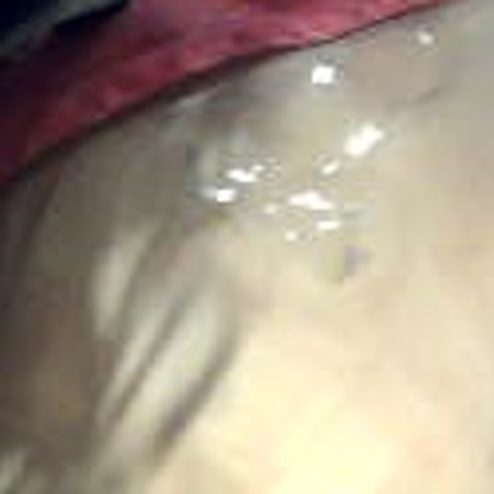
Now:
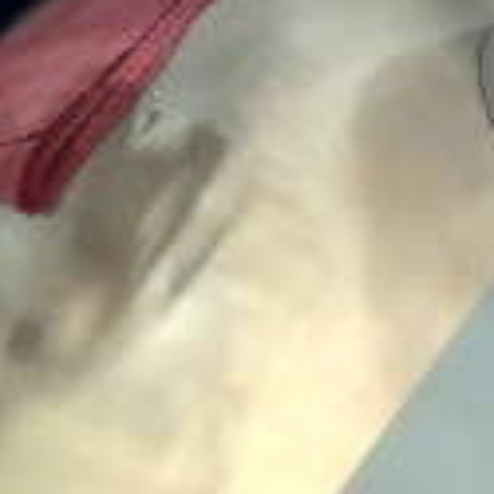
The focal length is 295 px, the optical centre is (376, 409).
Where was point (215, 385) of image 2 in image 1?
out of view
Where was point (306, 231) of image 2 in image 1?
[466, 421]
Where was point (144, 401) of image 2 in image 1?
out of view
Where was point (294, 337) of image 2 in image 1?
out of view
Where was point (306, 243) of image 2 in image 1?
[463, 432]
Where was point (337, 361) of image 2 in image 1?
out of view
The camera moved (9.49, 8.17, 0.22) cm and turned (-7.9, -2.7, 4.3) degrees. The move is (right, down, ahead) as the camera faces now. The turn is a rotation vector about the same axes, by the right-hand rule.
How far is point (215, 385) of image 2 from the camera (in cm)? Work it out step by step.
Match in image 1: out of view, so can't triangulate
Estimated depth ~ 16.3 cm
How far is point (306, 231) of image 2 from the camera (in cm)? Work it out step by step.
Match in image 1: (466, 421)
Lens distortion: too large to triangulate
Estimated depth ~ 14.9 cm
